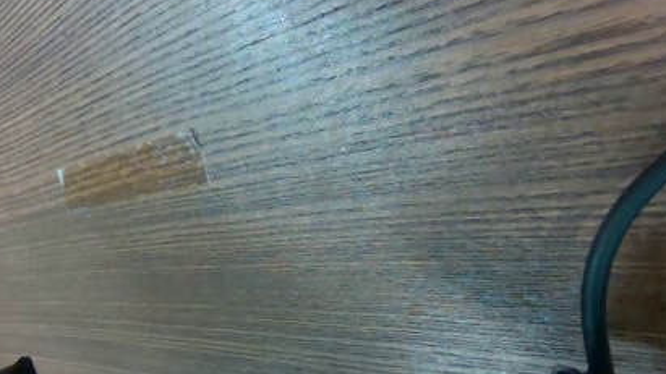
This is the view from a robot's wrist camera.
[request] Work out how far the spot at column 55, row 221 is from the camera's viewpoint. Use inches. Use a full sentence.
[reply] From the viewpoint of this photo, the spot at column 55, row 221 is 8.6in away.
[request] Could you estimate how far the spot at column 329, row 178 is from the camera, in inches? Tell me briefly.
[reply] The depth of the spot at column 329, row 178 is 5.2in.
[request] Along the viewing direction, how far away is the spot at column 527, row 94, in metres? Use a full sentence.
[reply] The camera is separated from the spot at column 527, row 94 by 0.102m.
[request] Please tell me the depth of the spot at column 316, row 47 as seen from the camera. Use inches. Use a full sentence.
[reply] Relative to the camera, the spot at column 316, row 47 sits at a depth of 4.8in.
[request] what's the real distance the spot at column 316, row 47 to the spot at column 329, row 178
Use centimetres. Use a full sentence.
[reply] Measured point to point, the spot at column 316, row 47 and the spot at column 329, row 178 are 3.2cm apart.
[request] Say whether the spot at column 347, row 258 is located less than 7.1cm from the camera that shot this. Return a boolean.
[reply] False
